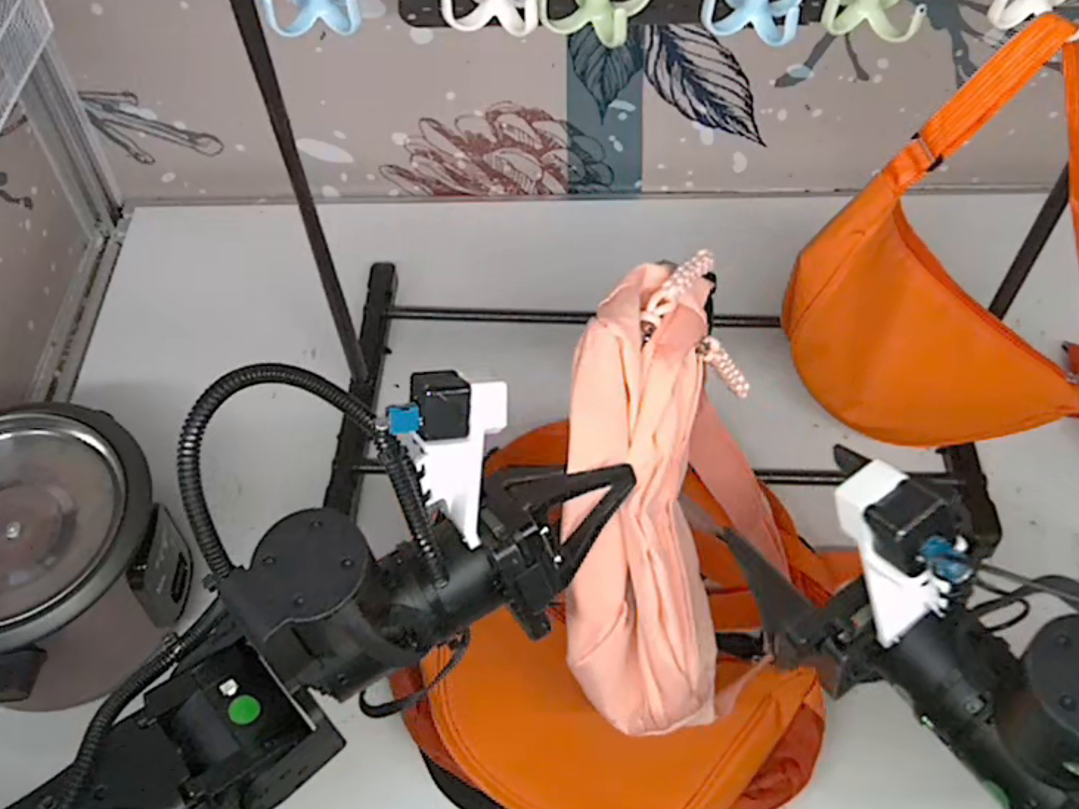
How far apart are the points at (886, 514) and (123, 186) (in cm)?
104.3
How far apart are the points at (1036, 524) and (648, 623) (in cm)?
51.4
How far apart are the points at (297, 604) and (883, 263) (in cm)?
56.2
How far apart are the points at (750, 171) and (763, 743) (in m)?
0.674
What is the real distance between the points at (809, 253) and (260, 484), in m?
0.542
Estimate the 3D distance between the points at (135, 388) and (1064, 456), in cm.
90.6
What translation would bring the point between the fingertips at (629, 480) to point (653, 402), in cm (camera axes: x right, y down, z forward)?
1.4, -4.7, -0.2
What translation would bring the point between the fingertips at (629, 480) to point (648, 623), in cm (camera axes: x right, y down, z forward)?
1.0, 8.1, -1.2
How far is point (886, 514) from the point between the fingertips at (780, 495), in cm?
13.2
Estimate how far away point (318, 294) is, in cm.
94.2
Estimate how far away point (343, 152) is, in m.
1.234
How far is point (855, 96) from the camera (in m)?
1.172
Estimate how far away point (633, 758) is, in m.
0.747
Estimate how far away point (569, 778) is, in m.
0.733
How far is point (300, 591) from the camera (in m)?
0.503
